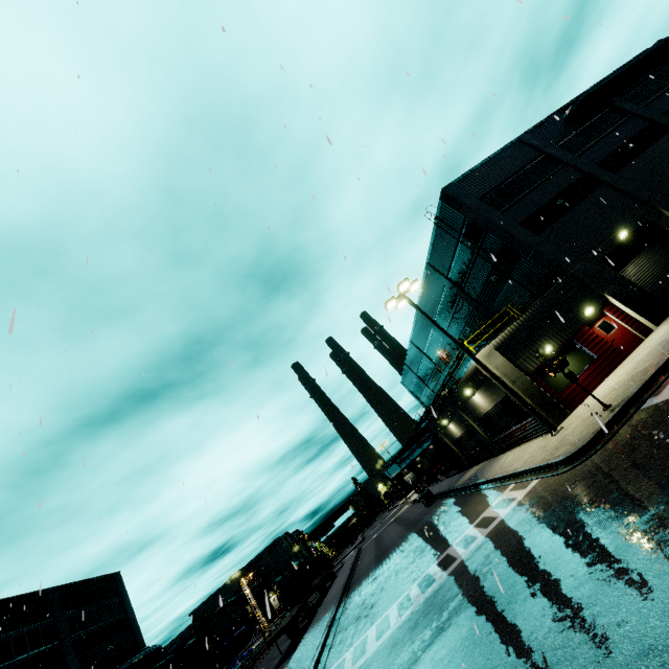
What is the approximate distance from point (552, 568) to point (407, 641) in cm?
507

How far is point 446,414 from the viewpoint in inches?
1074

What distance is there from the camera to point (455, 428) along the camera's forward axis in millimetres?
27609

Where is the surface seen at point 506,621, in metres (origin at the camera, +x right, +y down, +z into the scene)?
(3.26, 5.44, 6.34)

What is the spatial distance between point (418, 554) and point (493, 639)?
1272 centimetres

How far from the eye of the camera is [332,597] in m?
27.4

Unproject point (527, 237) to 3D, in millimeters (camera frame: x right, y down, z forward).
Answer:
(12054, -6043, 20906)

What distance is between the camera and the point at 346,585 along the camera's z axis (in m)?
28.4

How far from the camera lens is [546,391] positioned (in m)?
16.6

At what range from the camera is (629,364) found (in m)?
15.2

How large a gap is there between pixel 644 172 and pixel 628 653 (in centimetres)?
2965

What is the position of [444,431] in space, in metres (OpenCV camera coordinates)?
(9.99, 8.76, 30.30)

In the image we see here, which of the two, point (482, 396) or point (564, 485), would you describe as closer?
point (564, 485)

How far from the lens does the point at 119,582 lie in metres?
34.6

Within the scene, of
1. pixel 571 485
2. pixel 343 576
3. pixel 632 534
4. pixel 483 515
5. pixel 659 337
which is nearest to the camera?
pixel 632 534

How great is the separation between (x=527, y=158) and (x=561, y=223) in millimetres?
6572

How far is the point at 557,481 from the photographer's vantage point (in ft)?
34.7

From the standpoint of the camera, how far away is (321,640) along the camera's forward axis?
16.3 meters

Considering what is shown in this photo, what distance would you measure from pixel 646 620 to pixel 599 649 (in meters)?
0.70

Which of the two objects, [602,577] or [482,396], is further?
[482,396]

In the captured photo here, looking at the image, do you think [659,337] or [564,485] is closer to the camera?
[564,485]

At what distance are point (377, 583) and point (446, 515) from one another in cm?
559

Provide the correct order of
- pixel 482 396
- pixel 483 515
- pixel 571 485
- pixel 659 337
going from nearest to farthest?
pixel 571 485 < pixel 483 515 < pixel 659 337 < pixel 482 396
